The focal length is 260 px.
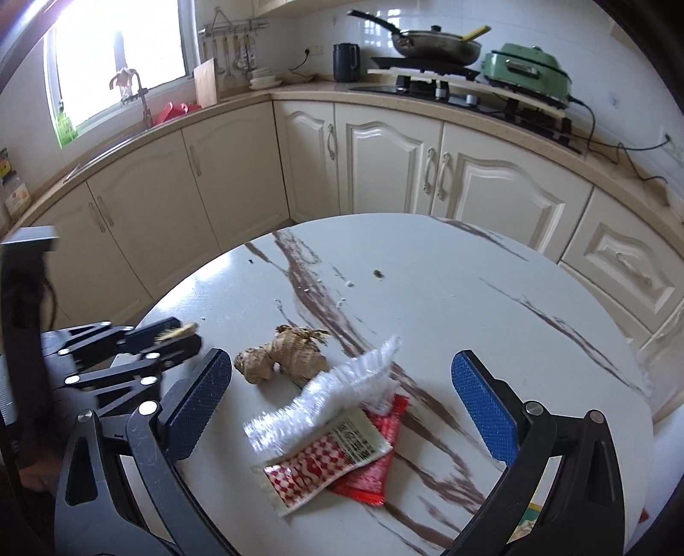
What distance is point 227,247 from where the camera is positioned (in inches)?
49.93

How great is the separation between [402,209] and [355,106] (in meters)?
0.384

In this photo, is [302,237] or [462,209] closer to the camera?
[302,237]

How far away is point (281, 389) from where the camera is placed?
0.176 metres

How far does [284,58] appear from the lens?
132.5 cm

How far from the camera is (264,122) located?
1.036 m

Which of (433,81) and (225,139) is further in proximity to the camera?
(225,139)

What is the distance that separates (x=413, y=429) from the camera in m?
0.151

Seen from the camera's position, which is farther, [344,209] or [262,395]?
[344,209]

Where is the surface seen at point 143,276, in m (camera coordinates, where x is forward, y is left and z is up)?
(0.963, 0.893, -0.006)

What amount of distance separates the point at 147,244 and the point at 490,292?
47.34 inches

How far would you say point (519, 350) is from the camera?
0.183 metres

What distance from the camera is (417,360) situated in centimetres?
18.8

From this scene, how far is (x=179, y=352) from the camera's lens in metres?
0.162

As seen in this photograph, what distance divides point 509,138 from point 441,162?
21.8cm

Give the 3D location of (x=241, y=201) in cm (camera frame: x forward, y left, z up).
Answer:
(119.1, 47.5, 36.2)

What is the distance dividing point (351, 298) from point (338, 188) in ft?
2.907

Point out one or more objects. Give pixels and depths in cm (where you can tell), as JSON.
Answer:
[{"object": "clear plastic wrapper", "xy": [334, 394]}, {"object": "checkered packet", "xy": [329, 462], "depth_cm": 13.0}, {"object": "red packet", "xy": [369, 481], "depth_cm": 12.2}, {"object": "ginger root", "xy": [287, 355], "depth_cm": 17.1}]
